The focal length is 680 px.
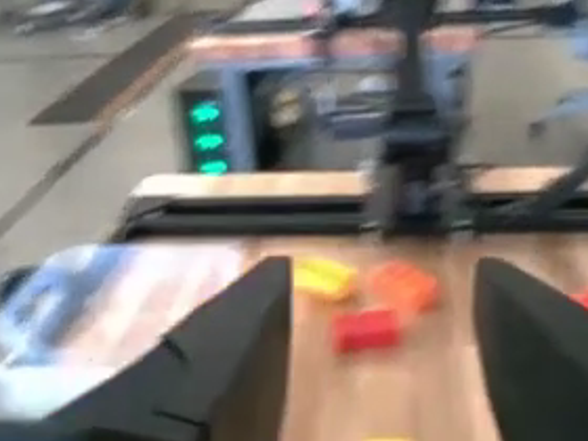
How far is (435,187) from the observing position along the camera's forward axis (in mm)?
798

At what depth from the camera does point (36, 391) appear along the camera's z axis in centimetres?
54.5

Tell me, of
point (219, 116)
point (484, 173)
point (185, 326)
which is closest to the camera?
point (185, 326)

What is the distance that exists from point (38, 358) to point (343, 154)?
2.050m

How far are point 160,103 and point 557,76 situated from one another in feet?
7.259

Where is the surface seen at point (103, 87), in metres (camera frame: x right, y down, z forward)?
(-1.185, -0.840, 4.282)

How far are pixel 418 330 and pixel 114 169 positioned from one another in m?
2.782

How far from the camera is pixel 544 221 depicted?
780 mm

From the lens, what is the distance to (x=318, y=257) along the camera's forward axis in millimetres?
792

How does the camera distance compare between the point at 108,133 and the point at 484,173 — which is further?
the point at 108,133

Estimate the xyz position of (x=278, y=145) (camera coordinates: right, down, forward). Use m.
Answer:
(-0.059, -0.296, 2.675)

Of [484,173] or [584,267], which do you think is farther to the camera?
[484,173]

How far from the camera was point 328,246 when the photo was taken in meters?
0.809

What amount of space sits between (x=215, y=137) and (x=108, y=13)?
11.239ft

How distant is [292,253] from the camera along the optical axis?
0.800 m

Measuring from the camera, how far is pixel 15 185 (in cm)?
316.7

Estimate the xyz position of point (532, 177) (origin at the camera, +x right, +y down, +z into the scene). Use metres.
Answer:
(0.308, -0.056, 0.861)

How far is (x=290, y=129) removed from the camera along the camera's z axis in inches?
112.05

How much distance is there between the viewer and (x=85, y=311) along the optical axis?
0.730 m

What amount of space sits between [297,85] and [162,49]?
218.7 centimetres

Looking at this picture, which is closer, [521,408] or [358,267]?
[521,408]

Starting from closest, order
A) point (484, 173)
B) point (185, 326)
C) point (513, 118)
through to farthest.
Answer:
point (185, 326)
point (484, 173)
point (513, 118)

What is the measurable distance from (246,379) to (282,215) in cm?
80.4
